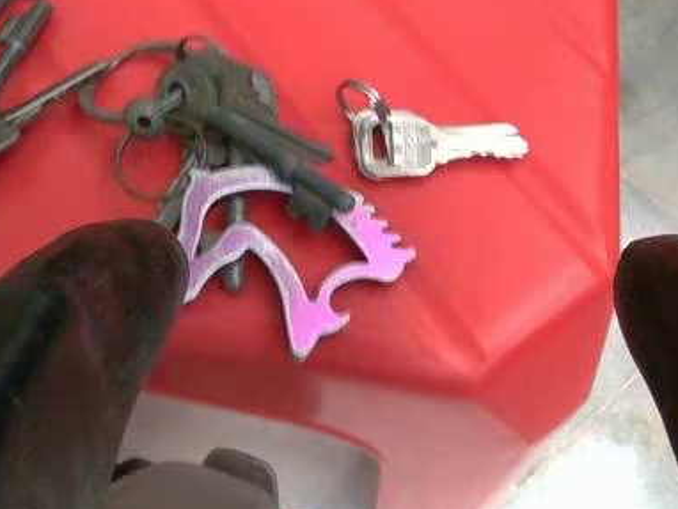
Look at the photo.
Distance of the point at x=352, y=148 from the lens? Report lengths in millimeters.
188 mm
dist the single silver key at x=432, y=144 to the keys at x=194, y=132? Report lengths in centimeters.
6.1 cm
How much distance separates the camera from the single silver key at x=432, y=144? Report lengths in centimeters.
18.5 cm
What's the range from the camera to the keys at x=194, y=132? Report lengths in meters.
0.179 m
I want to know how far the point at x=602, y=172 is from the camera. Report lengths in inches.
7.5 in
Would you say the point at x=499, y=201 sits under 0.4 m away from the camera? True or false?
true
